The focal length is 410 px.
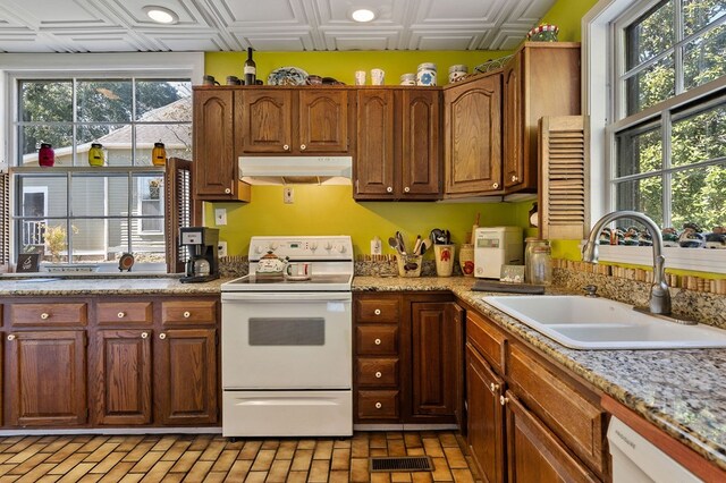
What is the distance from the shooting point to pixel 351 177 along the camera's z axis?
8.63ft

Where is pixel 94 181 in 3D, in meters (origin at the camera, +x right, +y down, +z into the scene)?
(-2.03, -0.45, 3.08)

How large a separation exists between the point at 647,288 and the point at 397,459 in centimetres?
144

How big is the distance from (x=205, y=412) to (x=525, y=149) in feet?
7.58

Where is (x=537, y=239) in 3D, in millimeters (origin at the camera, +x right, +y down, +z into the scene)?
(949, -9, 2213)

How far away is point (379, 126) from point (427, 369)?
1561mm

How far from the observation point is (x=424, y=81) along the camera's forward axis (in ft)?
8.95

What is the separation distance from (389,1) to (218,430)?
2722 mm

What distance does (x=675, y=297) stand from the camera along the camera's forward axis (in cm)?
145

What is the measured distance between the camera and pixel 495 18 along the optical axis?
2586 mm

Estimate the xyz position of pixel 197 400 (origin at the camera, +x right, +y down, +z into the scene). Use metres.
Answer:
(-0.96, 0.92, 2.36)

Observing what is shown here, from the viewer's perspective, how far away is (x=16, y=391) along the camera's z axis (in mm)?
2350

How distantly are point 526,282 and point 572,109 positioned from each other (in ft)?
3.19

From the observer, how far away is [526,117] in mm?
2107

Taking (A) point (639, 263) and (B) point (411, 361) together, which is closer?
(A) point (639, 263)

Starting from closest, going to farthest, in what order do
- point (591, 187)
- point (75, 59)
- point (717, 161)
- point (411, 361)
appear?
point (717, 161), point (591, 187), point (411, 361), point (75, 59)

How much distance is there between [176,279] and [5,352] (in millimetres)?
977

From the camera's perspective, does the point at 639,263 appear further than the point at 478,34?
No

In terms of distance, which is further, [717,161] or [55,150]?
[55,150]

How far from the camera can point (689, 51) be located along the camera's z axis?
1556 millimetres

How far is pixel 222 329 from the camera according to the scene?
91.7 inches

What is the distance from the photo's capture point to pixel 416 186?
2697 mm

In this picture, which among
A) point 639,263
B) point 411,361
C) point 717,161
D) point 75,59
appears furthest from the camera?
point 75,59
